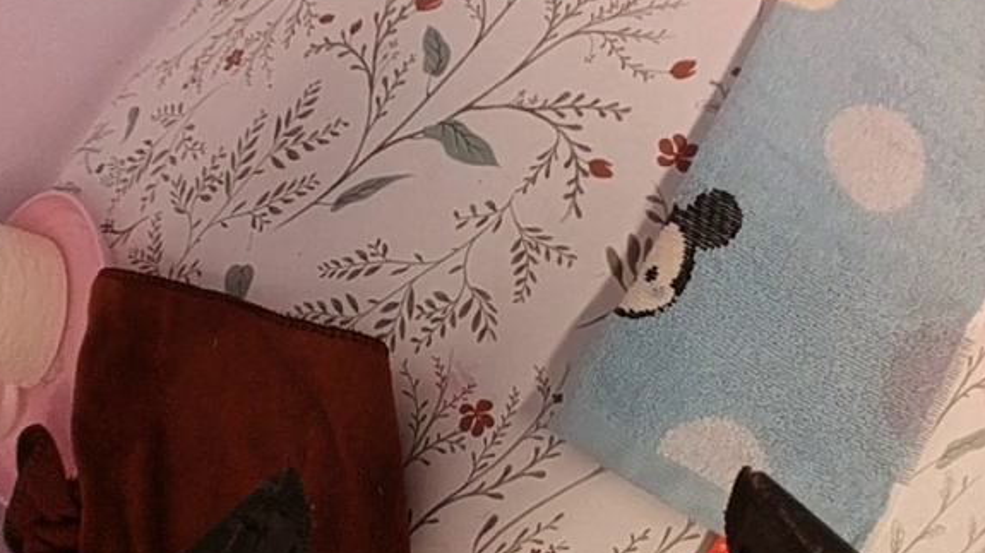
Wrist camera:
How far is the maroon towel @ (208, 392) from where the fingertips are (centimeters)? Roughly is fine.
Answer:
21 cm
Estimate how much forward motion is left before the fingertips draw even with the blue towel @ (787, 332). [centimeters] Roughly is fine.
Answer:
9 cm
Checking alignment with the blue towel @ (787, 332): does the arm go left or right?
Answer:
right
